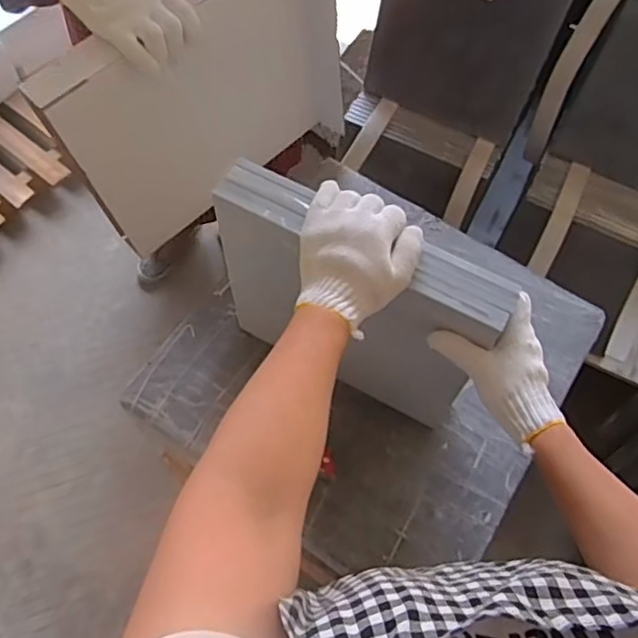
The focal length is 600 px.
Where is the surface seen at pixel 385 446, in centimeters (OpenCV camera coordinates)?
(8.9, 16.7, 79.5)

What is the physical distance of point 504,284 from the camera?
21.54 inches

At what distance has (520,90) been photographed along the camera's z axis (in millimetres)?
1074

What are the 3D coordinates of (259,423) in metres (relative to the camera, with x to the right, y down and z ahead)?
(-0.038, 0.068, 0.395)

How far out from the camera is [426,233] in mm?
926

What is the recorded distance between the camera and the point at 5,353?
152.6 cm

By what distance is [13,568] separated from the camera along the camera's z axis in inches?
51.13

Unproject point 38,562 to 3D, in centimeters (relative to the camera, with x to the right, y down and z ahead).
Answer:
(-59.4, 51.6, 130.4)

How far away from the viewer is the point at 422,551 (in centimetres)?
73.9

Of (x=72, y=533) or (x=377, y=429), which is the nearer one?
(x=377, y=429)

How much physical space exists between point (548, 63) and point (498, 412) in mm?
756

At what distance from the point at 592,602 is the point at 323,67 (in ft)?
2.466

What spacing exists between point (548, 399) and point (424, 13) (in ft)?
2.490

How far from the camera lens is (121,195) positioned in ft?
2.846

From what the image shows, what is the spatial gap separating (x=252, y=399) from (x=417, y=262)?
0.691 feet

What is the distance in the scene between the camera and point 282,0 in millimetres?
762

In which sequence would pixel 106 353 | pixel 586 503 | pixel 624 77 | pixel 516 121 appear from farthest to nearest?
pixel 106 353 → pixel 516 121 → pixel 624 77 → pixel 586 503

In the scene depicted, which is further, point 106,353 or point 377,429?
point 106,353

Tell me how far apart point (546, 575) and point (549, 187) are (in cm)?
95.8

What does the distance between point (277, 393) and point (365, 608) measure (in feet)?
0.547

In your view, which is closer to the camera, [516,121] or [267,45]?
[267,45]

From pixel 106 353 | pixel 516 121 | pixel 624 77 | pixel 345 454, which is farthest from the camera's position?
pixel 106 353

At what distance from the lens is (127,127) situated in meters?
0.838
